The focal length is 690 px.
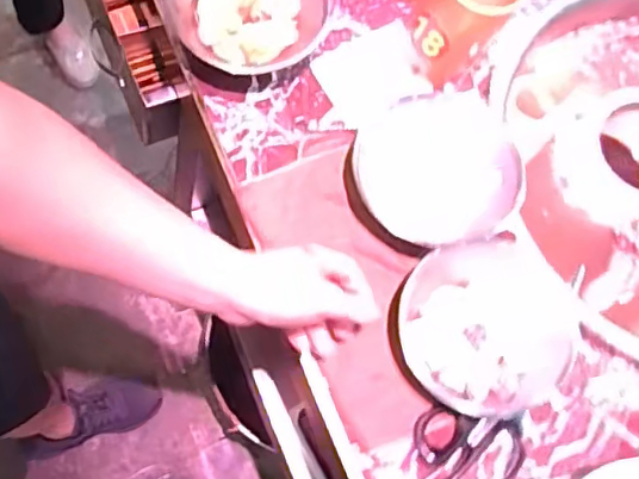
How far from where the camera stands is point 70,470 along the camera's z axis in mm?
1239

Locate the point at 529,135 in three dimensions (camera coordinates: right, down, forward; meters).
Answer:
(0.212, -0.105, 0.778)

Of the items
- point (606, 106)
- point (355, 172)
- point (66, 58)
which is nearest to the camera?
point (355, 172)

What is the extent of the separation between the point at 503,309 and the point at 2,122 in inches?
17.78

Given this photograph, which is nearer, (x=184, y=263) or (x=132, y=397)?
(x=184, y=263)

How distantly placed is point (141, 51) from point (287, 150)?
255 millimetres

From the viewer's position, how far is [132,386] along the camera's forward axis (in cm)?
130.4

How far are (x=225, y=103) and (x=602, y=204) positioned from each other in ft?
1.306

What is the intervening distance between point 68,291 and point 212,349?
43.9cm

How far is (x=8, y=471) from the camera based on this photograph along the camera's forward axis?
1.149 meters

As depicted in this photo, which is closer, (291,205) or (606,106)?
(291,205)

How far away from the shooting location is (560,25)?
0.827 meters

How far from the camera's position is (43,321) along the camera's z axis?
127.2 cm

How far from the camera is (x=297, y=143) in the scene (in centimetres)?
68.1

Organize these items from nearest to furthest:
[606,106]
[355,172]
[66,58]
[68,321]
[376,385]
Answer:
[376,385] → [355,172] → [606,106] → [68,321] → [66,58]

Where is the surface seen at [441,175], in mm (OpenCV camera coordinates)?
(108, -56, 674)

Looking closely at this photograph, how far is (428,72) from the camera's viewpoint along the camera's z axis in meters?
0.713

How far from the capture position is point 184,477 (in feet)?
4.232

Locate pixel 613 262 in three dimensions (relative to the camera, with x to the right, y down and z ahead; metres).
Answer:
(0.293, 0.028, 0.763)

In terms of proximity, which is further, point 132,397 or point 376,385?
point 132,397

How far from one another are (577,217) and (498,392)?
244 millimetres

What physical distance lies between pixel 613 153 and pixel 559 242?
12.3cm

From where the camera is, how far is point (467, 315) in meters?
0.633
